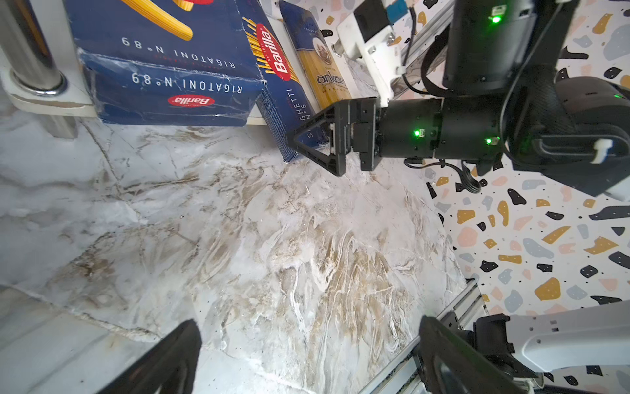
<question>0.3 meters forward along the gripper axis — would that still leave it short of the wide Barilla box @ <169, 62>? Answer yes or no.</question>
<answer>no</answer>
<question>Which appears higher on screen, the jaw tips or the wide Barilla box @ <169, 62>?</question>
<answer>the wide Barilla box @ <169, 62></answer>
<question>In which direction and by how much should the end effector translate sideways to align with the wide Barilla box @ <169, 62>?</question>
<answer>0.113 meters left</answer>
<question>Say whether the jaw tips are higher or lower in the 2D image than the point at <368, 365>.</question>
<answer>higher</answer>
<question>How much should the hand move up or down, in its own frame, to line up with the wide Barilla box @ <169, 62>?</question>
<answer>0.103 meters up</answer>
